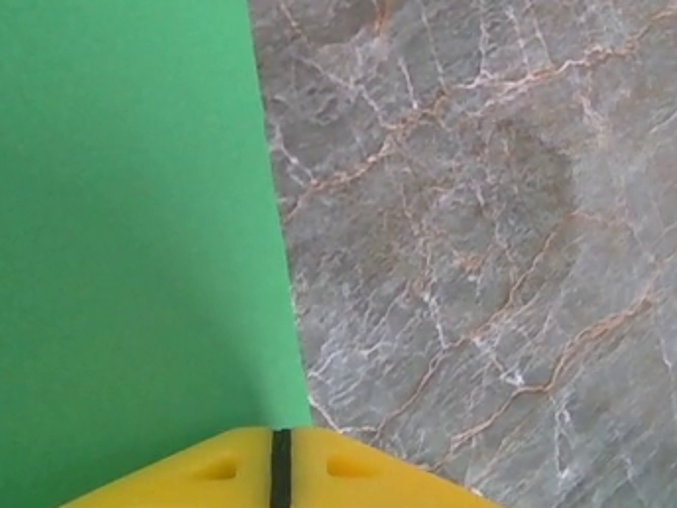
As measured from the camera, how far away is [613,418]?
0.555 feet

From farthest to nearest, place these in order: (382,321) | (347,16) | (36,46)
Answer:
(382,321) > (347,16) > (36,46)

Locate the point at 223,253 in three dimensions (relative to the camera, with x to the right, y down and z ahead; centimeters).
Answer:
(-1.2, 0.0, 8.2)

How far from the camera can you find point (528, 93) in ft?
0.41

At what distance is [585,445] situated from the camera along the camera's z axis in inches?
6.55

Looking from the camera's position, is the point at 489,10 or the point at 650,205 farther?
the point at 650,205

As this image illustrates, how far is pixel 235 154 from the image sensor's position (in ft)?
0.26

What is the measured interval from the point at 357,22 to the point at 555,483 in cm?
10.7

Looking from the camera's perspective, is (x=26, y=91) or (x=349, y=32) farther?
(x=349, y=32)

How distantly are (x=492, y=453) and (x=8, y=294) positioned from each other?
103mm

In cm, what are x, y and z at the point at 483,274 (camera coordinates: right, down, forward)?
(2.4, 0.3, 13.2)

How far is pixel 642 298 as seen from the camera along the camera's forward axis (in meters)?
0.16

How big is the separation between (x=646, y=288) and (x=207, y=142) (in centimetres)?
11.4

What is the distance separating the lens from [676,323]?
0.566ft

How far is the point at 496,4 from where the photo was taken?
11.5 centimetres

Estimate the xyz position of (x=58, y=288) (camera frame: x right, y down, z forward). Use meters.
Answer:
(-0.027, 0.003, 0.073)

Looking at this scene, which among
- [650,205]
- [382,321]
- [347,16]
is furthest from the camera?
[650,205]

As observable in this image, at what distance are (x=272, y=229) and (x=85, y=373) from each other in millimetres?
25

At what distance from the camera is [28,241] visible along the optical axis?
71mm

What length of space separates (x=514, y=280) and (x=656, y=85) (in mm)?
45

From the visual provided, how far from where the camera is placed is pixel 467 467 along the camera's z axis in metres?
0.15

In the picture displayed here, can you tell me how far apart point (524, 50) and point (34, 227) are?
82mm

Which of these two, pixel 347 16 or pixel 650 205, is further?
pixel 650 205
